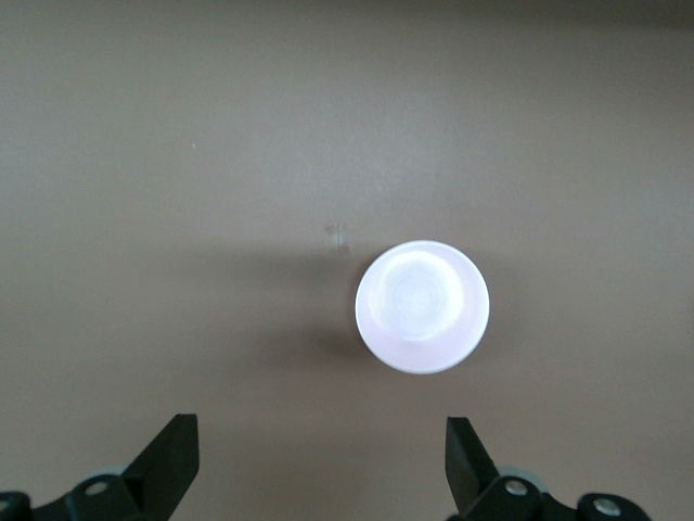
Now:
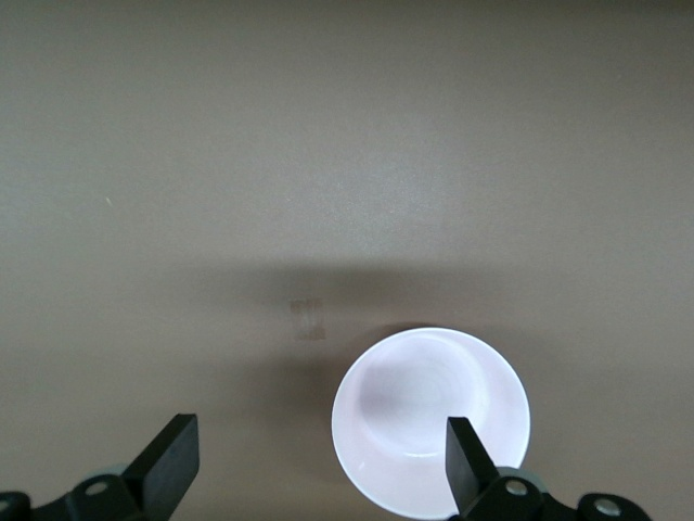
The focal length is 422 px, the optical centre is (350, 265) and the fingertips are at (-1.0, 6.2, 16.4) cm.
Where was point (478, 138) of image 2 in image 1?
[466, 112]
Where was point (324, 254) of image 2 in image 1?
[350, 192]
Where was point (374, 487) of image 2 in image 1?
[383, 353]
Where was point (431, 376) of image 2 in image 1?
[423, 283]
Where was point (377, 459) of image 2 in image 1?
[384, 338]
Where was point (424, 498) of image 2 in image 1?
[417, 362]
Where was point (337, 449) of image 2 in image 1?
[359, 322]
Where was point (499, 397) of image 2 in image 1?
[470, 302]
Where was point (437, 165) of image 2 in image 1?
[435, 131]
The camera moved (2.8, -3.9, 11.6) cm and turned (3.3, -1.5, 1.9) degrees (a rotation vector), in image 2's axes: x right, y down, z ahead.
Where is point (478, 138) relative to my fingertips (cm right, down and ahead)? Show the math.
Match in image 1: (466, 112)
Lens distortion: small
Without the rotation = (466, 112) rotated by (-3.3, 1.5, -1.9) degrees = (471, 134)
Shift in x = 471 - 478 = -7 px, too small to triangulate
Depth by eye ≈ 28.3 cm
Right of the camera = (x - centre x) · depth / focal length = (478 - 350) · 28.3 / 422 = 8.6 cm
Down from the camera = (y - centre y) · depth / focal length = (138 - 265) · 28.3 / 422 = -8.5 cm
Offset = (right, down, depth) - fingertips = (8.6, -8.5, 28.3) - (-1.0, 6.2, 16.4) = (9.6, -14.7, 11.9) cm
Between the fingers? no
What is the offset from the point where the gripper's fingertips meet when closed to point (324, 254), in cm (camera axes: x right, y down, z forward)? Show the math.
Match in image 1: (350, 192)
Lens distortion: small
Without the rotation = (350, 192) rotated by (-3.3, 1.5, -1.9) degrees = (359, 217)
Shift in y = 217 - 254 = -37 px
Pixels from centre = 217 - 265 = -48 px
Depth = (focal length · move down - pixels from centre · move ahead) / shift = (422 · (-3.9) - (-48) · 11.6) / (-37) = (-1645.8 - (-556.8)) / (-37) = -1089 / (-37) = 29.4 cm
Right of the camera = (x - centre x) · depth / focal length = (324 - 350) · 29.4 / 422 = -1.8 cm
Down from the camera = (y - centre y) · depth / focal length = (254 - 265) · 29.4 / 422 = -0.8 cm
Offset = (right, down, depth) - fingertips = (-1.8, -0.8, 29.4) - (-1.0, 6.2, 16.4) = (-0.8, -7.0, 13.0) cm
Between the fingers? no
